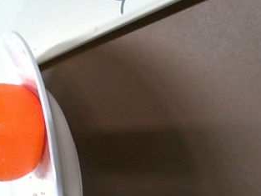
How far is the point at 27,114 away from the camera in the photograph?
0.663 feet

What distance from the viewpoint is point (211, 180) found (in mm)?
202

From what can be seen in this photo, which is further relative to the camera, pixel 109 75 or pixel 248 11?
pixel 109 75

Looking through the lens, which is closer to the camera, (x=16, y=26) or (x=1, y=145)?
(x=1, y=145)

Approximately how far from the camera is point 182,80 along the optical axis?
20.7 cm

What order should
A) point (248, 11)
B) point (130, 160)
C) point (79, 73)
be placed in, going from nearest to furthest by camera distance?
point (248, 11) < point (130, 160) < point (79, 73)

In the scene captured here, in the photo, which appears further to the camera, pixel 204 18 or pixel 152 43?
pixel 152 43

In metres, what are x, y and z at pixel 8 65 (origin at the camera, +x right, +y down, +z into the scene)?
(-0.090, -0.024, 0.229)

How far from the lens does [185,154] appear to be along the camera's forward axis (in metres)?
0.211

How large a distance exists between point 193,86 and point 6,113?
0.383 feet

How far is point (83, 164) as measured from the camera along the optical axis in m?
0.270

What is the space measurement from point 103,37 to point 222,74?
0.093 metres

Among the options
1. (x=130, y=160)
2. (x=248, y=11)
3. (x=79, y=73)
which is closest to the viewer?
(x=248, y=11)

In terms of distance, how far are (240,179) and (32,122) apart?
13.1 cm

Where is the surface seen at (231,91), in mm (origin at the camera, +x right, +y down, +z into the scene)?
(56, -3, 189)

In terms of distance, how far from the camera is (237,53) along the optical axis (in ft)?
0.608

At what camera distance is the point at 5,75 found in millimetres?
241

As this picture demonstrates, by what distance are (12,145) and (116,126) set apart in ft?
0.260

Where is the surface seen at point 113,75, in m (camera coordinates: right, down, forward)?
(-0.013, -0.016, 0.240)

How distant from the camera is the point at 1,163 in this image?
19.9cm

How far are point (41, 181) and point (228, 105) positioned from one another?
0.136 metres

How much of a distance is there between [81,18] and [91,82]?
0.049m

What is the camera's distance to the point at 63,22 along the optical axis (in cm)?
26.1
